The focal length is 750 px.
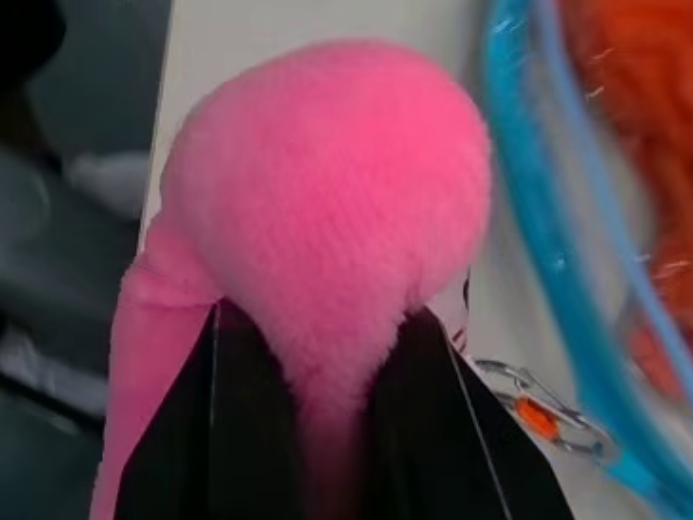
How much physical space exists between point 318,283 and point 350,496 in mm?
21

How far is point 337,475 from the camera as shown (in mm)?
73

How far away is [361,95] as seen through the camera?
0.081 metres

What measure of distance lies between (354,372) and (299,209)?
1.6 cm

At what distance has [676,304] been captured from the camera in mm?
208

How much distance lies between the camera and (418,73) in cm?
8.7

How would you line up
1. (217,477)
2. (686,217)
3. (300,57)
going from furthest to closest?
(686,217), (300,57), (217,477)

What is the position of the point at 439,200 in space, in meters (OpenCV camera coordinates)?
(0.009, -0.006, 0.077)

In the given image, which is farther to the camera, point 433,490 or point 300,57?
point 300,57

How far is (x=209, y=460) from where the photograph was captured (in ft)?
0.205

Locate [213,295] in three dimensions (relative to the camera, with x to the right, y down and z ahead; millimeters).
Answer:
(-15, 4, 83)

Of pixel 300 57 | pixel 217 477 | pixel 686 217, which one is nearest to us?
pixel 217 477

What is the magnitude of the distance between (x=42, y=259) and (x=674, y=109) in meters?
0.358

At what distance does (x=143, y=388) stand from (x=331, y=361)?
37 millimetres

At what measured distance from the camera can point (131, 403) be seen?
0.100m

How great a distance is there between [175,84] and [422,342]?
0.235m

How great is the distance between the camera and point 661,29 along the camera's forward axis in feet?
0.773

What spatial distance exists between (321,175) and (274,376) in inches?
0.79

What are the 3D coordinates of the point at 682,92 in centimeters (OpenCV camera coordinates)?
(9.6, -4.9, 22.7)

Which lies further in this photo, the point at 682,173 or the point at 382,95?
the point at 682,173

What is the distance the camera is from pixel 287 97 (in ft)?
0.268

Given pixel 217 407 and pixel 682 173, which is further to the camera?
pixel 682 173

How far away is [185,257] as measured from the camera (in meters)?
0.088
